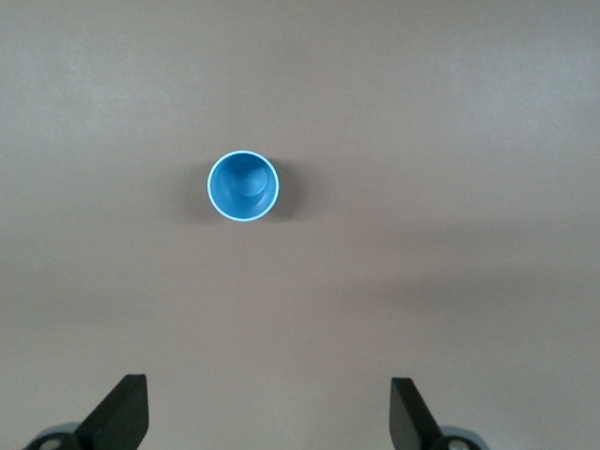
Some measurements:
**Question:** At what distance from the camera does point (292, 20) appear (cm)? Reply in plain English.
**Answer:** Around 52.5 cm.

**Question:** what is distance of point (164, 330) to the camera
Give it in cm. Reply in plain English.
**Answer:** The camera is 60.2 cm from point (164, 330).

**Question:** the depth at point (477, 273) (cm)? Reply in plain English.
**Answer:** Approximately 60.0 cm.

